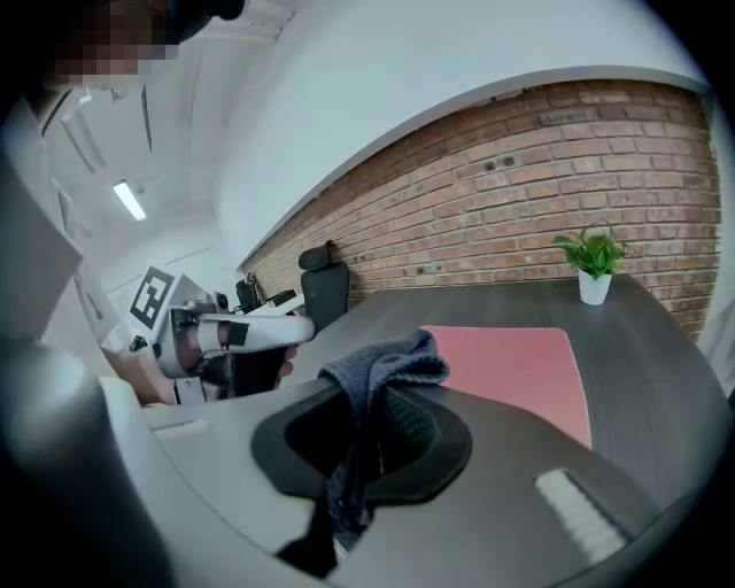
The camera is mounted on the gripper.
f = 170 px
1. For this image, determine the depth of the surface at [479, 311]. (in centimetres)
approximately 49.1 centimetres
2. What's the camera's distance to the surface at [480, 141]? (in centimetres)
approximately 44.0 centimetres
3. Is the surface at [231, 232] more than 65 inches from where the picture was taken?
yes
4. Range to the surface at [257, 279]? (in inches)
approximately 107.3 inches
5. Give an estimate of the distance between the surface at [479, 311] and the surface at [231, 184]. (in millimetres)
approximately 2675 millimetres
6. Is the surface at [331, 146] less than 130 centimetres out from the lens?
yes
